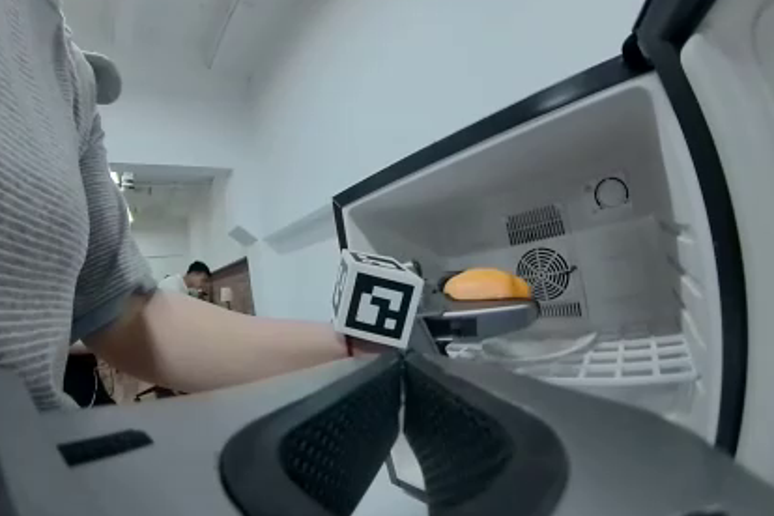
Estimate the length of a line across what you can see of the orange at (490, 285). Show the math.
True span ≈ 8.7 cm
Opposite edges: (444, 285), (528, 285)
Apparent span = 528 - 444 = 84 px
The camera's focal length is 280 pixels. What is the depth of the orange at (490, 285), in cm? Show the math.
Distance from the camera = focal length * true span / apparent span = 280 * 8.7 / 84 = 29.0 cm
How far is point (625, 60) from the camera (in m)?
0.159
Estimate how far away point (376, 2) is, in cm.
122.2
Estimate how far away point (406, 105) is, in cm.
111.0
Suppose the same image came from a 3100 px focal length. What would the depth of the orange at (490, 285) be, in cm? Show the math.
Distance from the camera = focal length * true span / apparent span = 3100 * 8.7 / 84 = 321.1 cm
